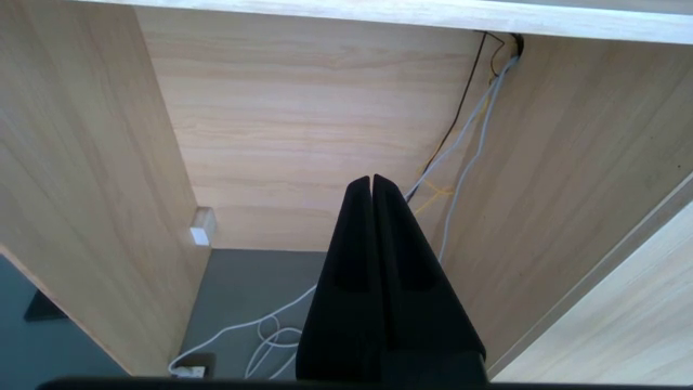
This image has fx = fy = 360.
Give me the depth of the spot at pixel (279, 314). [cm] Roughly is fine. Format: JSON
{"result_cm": 106}

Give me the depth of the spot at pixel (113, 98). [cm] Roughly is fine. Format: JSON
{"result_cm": 63}

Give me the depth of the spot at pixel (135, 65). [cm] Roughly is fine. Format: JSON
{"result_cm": 69}

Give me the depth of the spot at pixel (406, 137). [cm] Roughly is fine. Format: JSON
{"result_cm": 87}

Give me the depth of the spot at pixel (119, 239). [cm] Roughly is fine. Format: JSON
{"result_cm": 68}

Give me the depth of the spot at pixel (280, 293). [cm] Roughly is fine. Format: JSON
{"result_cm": 108}

